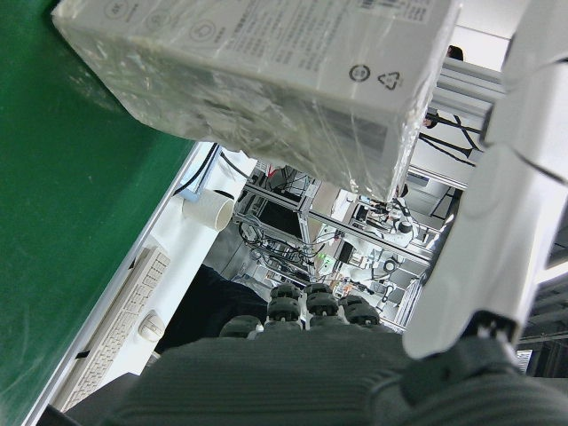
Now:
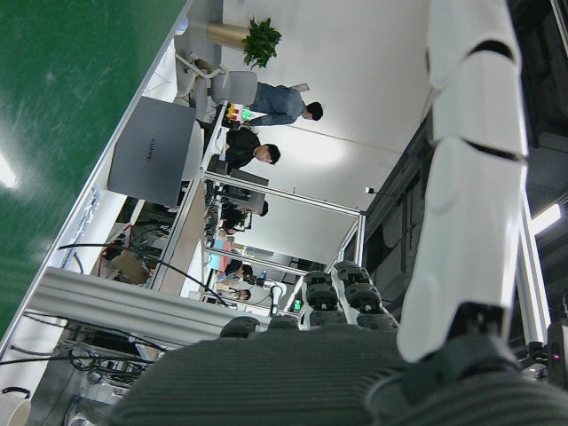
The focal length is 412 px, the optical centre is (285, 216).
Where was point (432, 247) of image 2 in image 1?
moved
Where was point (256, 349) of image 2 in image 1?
on the gripper
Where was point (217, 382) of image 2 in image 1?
on the gripper
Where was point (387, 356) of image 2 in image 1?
on the gripper
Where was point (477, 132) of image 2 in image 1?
moved
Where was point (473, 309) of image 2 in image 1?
on the gripper
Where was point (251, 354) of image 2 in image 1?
on the gripper
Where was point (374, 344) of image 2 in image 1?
on the gripper
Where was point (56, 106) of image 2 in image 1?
out of view
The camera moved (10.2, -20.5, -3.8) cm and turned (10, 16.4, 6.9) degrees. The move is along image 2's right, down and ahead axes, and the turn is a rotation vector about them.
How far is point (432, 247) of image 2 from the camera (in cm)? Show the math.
Match in image 1: it moved, so can't triangulate
Estimated depth ≈ 10.2 cm
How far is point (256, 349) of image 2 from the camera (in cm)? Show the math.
Match in image 1: it moves with the camera, so can't triangulate
Estimated depth ≈ 10.1 cm
